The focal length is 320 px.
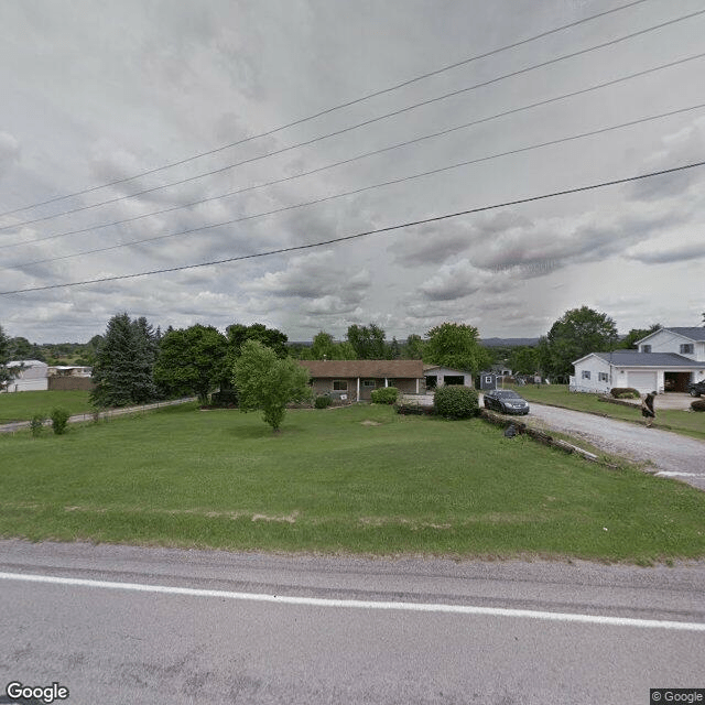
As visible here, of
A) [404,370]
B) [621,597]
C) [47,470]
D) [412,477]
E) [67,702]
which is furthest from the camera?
[404,370]

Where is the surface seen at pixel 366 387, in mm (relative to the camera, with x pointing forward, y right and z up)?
(35188, 1516, -3820)

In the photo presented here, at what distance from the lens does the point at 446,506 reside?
6.28m

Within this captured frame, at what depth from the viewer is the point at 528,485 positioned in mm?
7383

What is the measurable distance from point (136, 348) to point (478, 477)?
42524mm

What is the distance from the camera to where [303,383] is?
830 inches

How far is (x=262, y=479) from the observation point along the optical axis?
325 inches

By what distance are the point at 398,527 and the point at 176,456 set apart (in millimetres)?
9107

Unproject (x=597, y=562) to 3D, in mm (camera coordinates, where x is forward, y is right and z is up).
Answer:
(4469, 3427, -2934)

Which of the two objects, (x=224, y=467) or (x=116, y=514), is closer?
(x=116, y=514)

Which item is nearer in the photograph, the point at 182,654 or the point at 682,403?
the point at 182,654

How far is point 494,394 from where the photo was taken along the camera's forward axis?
22.8m

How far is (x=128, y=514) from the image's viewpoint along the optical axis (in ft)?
20.3

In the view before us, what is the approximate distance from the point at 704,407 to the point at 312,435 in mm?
24907

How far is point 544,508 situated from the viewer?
6.17 metres

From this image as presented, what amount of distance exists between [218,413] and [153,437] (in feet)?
47.7

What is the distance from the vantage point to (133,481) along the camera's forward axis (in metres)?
8.15

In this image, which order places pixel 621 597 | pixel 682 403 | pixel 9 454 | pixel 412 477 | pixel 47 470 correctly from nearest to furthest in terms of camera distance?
pixel 621 597
pixel 412 477
pixel 47 470
pixel 9 454
pixel 682 403

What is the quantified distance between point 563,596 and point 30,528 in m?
8.58

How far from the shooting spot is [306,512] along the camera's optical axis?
6105 millimetres

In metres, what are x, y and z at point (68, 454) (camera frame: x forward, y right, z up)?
(12.18, -10.81, -3.88)

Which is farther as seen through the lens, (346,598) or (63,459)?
(63,459)

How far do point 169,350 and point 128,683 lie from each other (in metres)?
37.8
